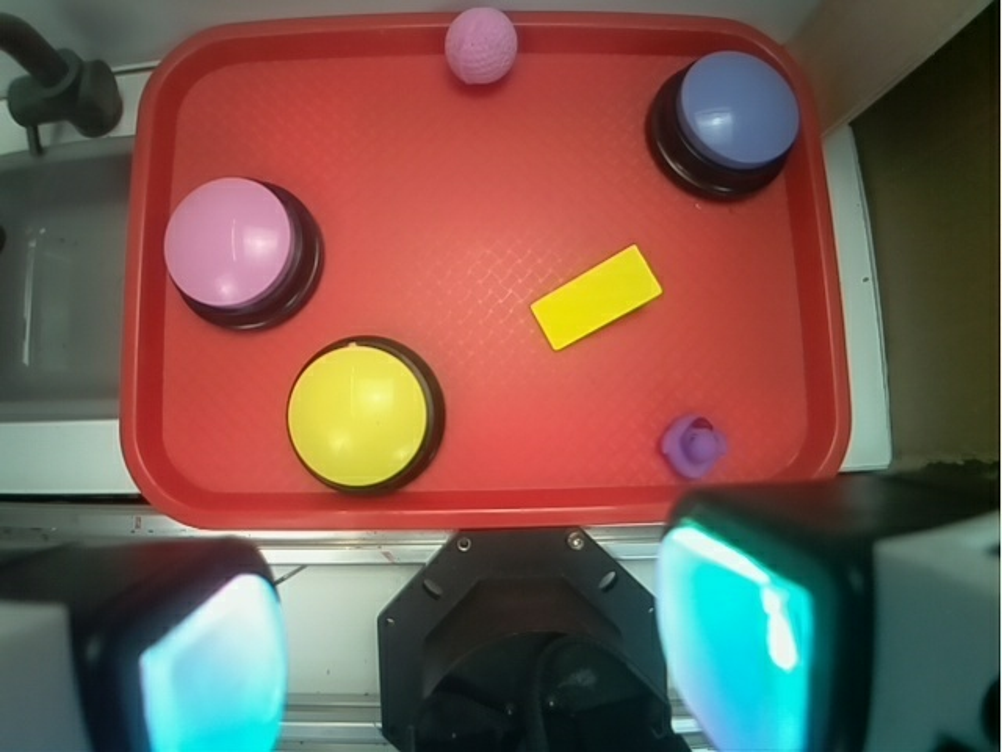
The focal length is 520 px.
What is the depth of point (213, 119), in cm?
30.5
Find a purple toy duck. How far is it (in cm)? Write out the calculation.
Location: (694, 447)
Edges: (670, 426), (713, 464)
Span in pixels = sqrt((713 - 670)**2 + (464 - 426)**2) = 57 px
Real span ~ 3.2 cm
Depth = focal length * real span / span in pixels = 520 * 3.2 / 57 = 29.2 cm
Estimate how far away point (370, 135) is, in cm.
30.6
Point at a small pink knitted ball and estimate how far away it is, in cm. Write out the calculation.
Location: (482, 47)
Edges: (445, 47), (517, 47)
Span in pixels = 517 - 445 = 72 px
Real span ~ 4.1 cm
Depth = focal length * real span / span in pixels = 520 * 4.1 / 72 = 29.6 cm
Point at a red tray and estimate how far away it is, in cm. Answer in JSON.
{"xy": [470, 202], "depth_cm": 30.3}
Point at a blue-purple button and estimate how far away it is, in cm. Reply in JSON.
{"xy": [730, 119], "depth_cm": 27.3}
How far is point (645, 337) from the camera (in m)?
0.30
